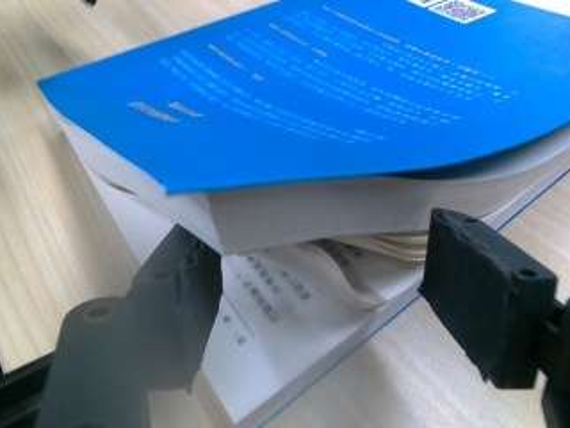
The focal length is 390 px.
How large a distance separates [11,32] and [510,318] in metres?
0.316

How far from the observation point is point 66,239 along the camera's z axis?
0.159 meters

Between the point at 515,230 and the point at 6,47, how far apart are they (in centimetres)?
30.5

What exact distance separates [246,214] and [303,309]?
7.0 cm

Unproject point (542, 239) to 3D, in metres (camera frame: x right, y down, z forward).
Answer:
(0.110, 0.011, 0.163)

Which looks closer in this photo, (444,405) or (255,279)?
(444,405)

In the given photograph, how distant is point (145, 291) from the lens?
0.071 metres

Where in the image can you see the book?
[358, 98]

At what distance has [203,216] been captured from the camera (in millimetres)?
81

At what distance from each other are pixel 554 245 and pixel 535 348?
0.113 meters

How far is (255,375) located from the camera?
129 mm

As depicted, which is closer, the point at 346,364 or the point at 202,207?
the point at 202,207

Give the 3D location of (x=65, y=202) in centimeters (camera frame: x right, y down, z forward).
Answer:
(-9.7, -0.5, 17.1)

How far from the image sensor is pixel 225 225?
0.269 ft

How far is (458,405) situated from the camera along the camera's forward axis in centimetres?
12.4

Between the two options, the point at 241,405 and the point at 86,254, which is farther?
the point at 86,254

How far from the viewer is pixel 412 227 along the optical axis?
0.375ft

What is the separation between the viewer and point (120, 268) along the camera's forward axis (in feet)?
0.499
